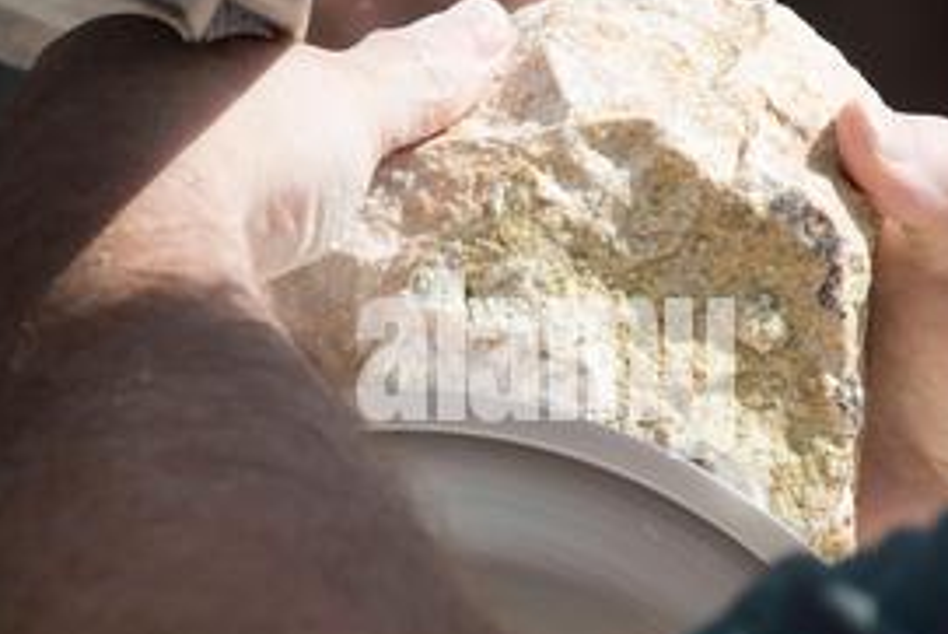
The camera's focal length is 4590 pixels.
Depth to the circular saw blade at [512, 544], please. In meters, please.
~1.356 meters
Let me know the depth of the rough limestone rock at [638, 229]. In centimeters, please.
~148.1 centimeters
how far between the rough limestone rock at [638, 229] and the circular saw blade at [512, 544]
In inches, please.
~6.4 inches
